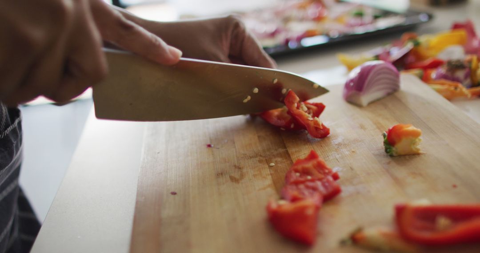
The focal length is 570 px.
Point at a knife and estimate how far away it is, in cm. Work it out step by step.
Pixel: (191, 89)
Edges: (93, 89), (325, 89)
Span in the image = 325 - 93 = 232 px
Physical span ≈ 19.4 cm
Depth = focal length × physical span / span in the image = 570 × 19.4 / 232 = 47.7 cm
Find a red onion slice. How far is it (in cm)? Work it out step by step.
Pixel: (371, 82)
Edges: (343, 95), (398, 71)
Span in the image = √((398 - 343)² + (95 - 71)²) = 60 px
Physical span ≈ 5.8 cm
Depth = focal length × physical span / span in the image = 570 × 5.8 / 60 = 55.1 cm
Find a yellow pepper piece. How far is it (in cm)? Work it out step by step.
Pixel: (440, 42)
Edges: (416, 51), (466, 33)
Span in the image = √((466 - 416)² + (51 - 33)²) = 53 px
Physical span ≈ 6.3 cm
Depth = focal length × physical span / span in the image = 570 × 6.3 / 53 = 67.8 cm
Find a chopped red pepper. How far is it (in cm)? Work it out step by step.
Pixel: (298, 116)
Edges: (260, 113), (329, 129)
Span in the image = √((329 - 260)² + (129 - 113)²) = 71 px
Physical span ≈ 6.3 cm
Depth = focal length × physical span / span in the image = 570 × 6.3 / 71 = 50.6 cm
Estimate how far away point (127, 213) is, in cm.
45.7
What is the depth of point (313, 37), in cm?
77.0
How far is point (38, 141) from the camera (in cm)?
71.8
